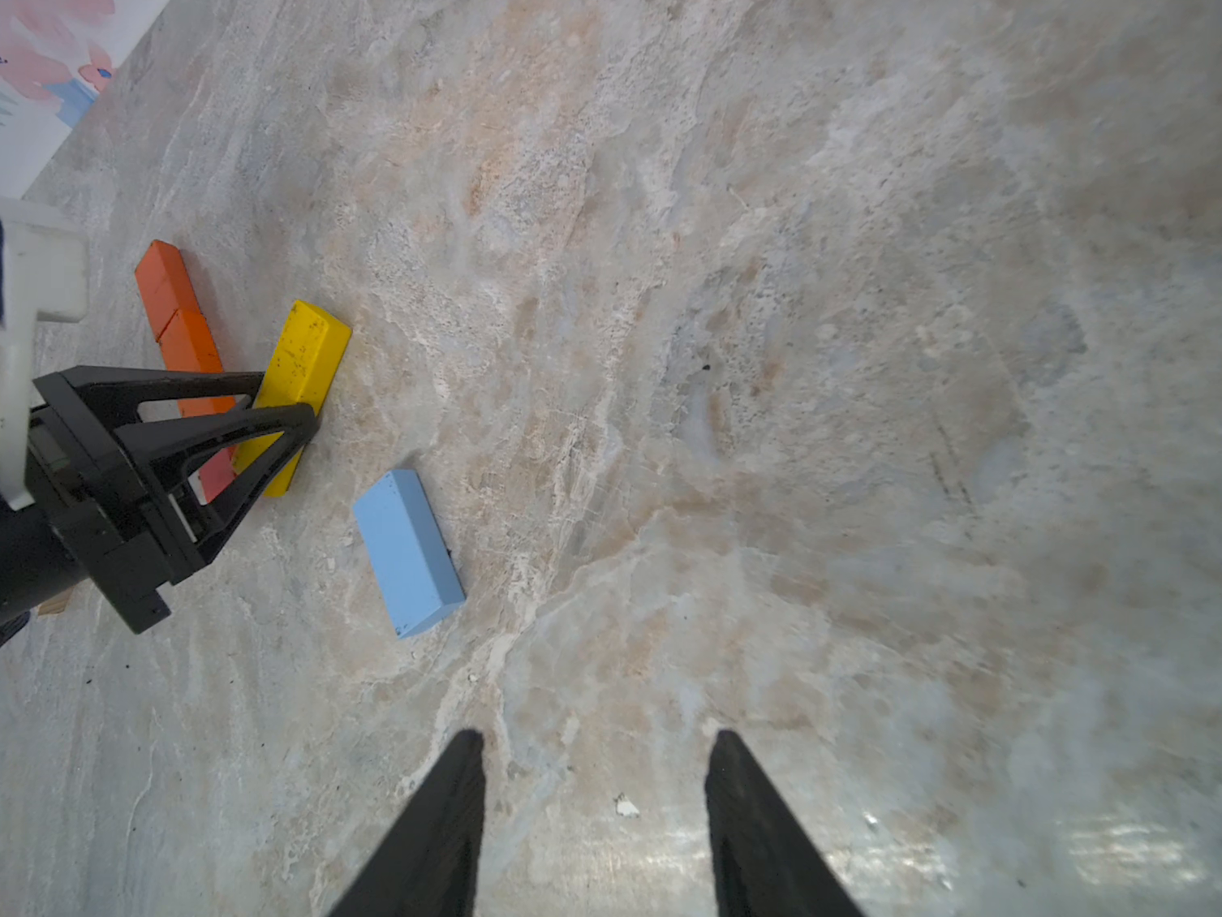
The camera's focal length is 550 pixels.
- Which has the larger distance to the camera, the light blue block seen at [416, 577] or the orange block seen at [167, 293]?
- The orange block
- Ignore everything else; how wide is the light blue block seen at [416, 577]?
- 1.3 inches
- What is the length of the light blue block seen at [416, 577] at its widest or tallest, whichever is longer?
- 2.5 inches
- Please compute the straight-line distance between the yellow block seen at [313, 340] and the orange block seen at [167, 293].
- 5.9 inches
